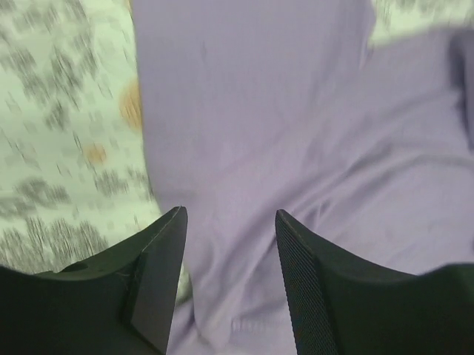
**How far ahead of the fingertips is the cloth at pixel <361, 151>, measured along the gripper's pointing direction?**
11.6 centimeters

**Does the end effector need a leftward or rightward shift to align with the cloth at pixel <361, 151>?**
Right

